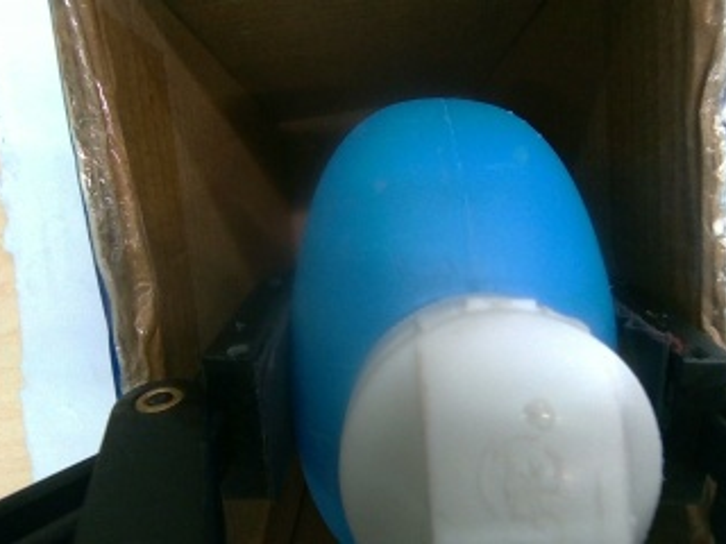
Tell me how far into the scene the white cap at (497,427) sits, measured from the camera. Use a full sentence.
The white cap at (497,427) lies at roughly 5.2 centimetres from the camera.
Where in the image can you see the blue bottle?
(448,282)
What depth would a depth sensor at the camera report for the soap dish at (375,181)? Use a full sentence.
I don't see the soap dish anywhere in the frame.
